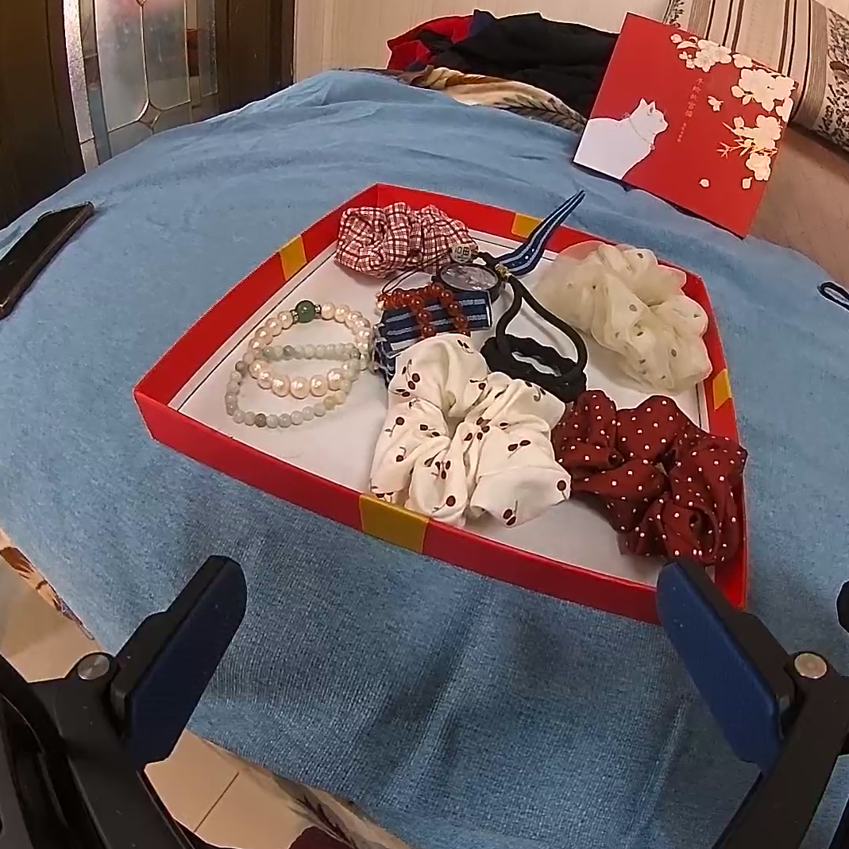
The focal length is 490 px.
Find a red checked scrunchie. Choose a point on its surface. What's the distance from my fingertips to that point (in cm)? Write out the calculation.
Where the fingertips would meet: at (452, 546), depth ≈ 13.1 cm
Red checked scrunchie: at (394, 237), depth ≈ 27.1 cm
Forward = object depth - fingertip depth = 27.1 - 13.1 = 14.0 cm
Right of the fingertips ≈ -3.4 cm
Down from the fingertips ≈ -14.1 cm
Distance = √(forward² + right² + down²) = √(14.0² + (-3.4)² + (-14.1)²) = 20.2 cm
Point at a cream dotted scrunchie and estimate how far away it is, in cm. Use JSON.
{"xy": [632, 313], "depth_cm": 25.0}
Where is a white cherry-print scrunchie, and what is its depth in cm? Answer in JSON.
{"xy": [465, 436], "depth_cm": 17.2}
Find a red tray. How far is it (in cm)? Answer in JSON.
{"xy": [394, 519], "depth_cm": 16.8}
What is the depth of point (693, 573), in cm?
9.5
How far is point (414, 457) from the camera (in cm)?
17.2
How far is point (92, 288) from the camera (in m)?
0.264
